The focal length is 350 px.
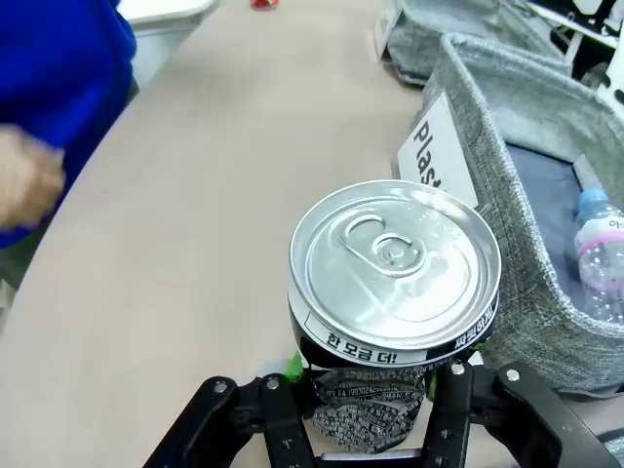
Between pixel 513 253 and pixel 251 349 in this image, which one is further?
pixel 251 349

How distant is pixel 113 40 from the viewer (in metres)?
0.31

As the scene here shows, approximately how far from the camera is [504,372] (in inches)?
3.61

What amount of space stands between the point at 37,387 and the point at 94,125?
282 mm

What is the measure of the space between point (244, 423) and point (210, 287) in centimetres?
14.3

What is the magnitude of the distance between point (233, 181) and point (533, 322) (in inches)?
9.46

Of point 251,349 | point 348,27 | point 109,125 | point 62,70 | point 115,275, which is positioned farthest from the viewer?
point 348,27

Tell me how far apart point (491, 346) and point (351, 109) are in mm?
278

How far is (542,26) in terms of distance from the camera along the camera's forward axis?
1.27m

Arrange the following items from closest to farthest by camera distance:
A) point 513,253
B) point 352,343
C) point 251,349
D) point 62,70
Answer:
point 352,343 → point 513,253 → point 251,349 → point 62,70

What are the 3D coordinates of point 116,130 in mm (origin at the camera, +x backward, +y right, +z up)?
(-328, -211, 117)

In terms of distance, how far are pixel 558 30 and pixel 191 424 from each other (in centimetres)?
215.0

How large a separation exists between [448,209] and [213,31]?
20.70 inches

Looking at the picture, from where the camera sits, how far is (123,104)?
1.243ft

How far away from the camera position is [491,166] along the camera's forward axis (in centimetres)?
16.9

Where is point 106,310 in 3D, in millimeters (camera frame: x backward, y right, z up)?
(-214, -143, -50)

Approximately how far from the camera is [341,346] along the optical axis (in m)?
0.10

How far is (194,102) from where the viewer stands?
35.5cm

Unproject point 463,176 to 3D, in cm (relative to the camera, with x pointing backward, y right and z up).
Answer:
(-19.9, 9.2, 3.8)

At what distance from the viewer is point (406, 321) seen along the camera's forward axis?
94mm

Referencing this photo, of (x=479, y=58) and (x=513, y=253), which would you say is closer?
(x=513, y=253)

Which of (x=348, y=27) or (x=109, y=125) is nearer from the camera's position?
(x=109, y=125)

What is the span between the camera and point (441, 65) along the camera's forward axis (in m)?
0.26
